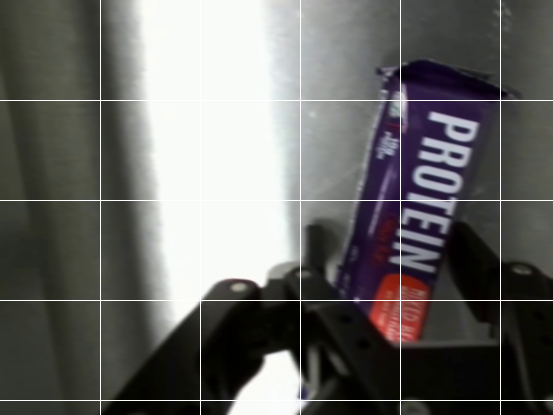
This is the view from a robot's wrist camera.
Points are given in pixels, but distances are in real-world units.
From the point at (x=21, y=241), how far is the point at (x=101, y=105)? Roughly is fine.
0.06 meters
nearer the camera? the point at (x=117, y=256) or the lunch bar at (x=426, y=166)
the lunch bar at (x=426, y=166)
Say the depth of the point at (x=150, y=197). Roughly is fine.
0.18 meters
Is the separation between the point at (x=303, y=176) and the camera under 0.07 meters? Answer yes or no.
no
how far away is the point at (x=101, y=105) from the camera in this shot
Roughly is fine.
0.17 meters
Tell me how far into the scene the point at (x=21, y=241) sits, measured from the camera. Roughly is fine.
0.16 meters
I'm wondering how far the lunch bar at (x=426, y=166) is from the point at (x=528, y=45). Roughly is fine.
0.07 meters
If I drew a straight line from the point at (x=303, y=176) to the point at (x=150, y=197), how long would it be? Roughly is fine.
0.06 meters
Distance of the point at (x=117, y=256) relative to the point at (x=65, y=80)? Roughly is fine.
0.07 meters
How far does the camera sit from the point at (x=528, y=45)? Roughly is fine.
0.15 meters
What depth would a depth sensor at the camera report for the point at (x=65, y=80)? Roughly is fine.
0.16 meters
